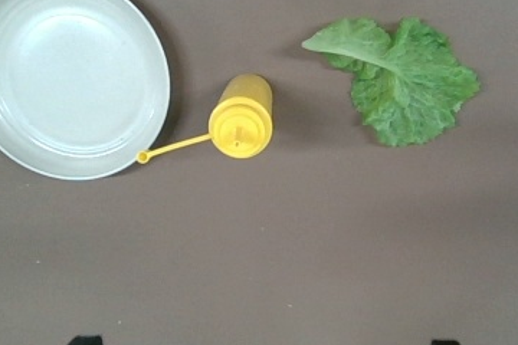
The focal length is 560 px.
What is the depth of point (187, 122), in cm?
56.1
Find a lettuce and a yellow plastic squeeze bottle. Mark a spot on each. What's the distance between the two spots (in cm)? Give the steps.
Lettuce: pixel (409, 91), depth ≈ 53.3 cm
Yellow plastic squeeze bottle: pixel (242, 115), depth ≈ 40.8 cm
Difference in the image plane ≈ 14.8 cm
Depth difference = 53.3 - 40.8 = 12.5 cm
Distance = sqrt(difference in the image plane^2 + depth difference^2) = sqrt(14.8^2 + 12.5^2) = 19.4 cm
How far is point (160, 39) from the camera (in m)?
0.539
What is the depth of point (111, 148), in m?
0.556
